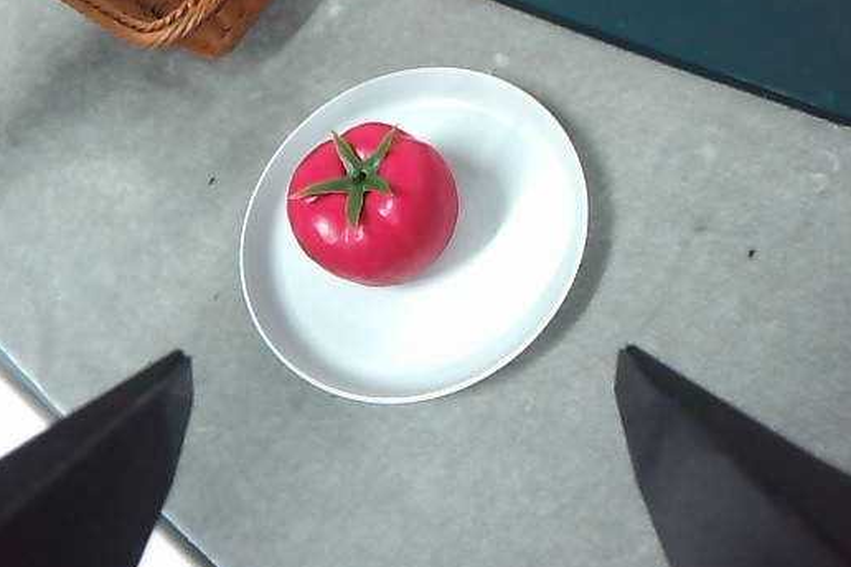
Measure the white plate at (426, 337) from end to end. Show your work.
Physical span ~ 18.3 cm
Edge pixels: (241, 235), (584, 235)
Apparent span = 584 - 241 = 343 px
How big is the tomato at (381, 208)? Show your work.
Physical span ~ 7.8 cm
Edge pixels: (301, 164), (444, 244)
Apparent span = sqrt((444 - 301)**2 + (244 - 164)**2) = 164 px
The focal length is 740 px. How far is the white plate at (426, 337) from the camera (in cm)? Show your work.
Distance from the camera = focal length * physical span / apparent span = 740 * 18.3 / 343 = 39.5 cm
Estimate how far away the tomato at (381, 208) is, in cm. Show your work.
Distance from the camera = focal length * physical span / apparent span = 740 * 7.8 / 164 = 35.2 cm
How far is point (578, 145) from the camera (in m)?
0.385
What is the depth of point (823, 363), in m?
0.307
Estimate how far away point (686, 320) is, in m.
0.331
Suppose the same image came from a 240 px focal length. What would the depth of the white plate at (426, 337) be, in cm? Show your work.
Distance from the camera = focal length * physical span / apparent span = 240 * 18.3 / 343 = 12.8 cm
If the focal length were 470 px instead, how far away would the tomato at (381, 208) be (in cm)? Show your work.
Distance from the camera = focal length * physical span / apparent span = 470 * 7.8 / 164 = 22.4 cm
